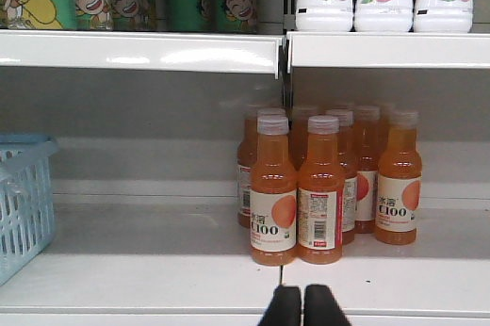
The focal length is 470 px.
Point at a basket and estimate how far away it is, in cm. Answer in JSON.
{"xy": [25, 191], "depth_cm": 59.5}
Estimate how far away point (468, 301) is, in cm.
55.7
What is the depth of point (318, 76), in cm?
78.9
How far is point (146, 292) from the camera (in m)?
0.56
